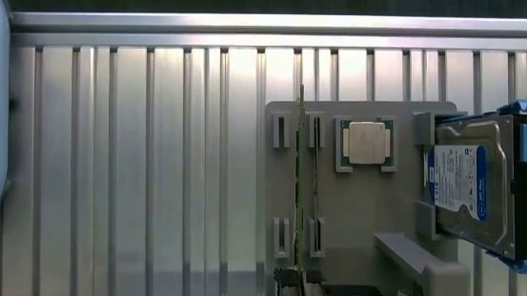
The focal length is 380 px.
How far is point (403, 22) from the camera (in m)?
0.414
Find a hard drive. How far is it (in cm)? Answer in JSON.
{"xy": [483, 172], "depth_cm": 28.7}
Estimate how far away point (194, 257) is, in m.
0.401
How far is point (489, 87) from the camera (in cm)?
41.6
